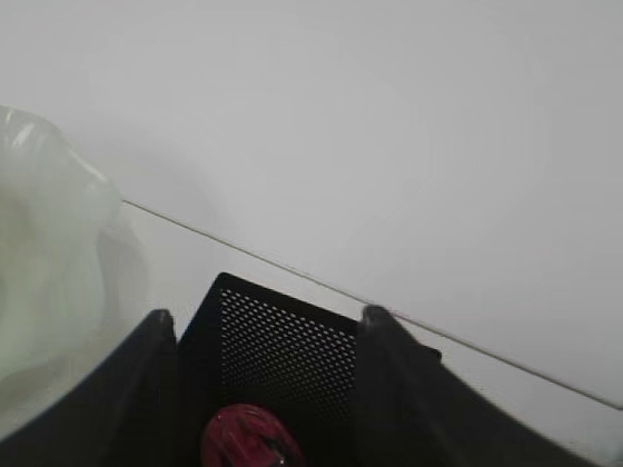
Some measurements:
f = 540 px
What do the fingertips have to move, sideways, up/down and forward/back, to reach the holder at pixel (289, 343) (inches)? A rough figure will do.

0 inches to the right, 2 inches down, 2 inches forward

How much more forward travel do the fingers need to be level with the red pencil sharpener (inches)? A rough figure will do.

2 inches

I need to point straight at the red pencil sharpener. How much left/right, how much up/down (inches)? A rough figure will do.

0 inches to the left, 4 inches down

